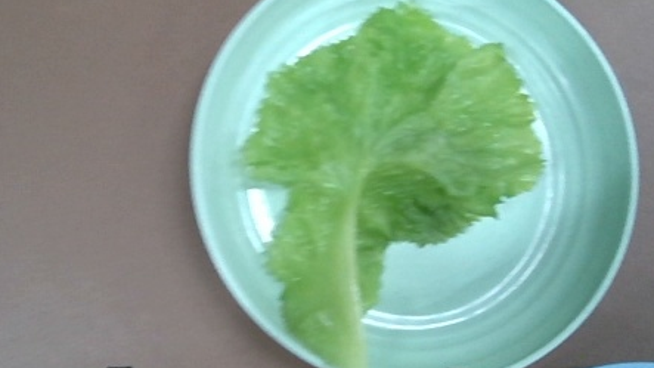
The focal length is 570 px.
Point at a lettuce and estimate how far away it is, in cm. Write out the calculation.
Pixel: (386, 145)
Opposite edges: (267, 80), (452, 237)
Span in pixels = sqrt((452 - 267)**2 + (237 - 80)**2) = 243 px
True span ~ 11.1 cm
Depth = focal length * true span / span in pixels = 570 * 11.1 / 243 = 26.0 cm
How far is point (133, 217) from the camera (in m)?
0.26
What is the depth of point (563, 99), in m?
0.27
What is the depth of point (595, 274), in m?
0.25
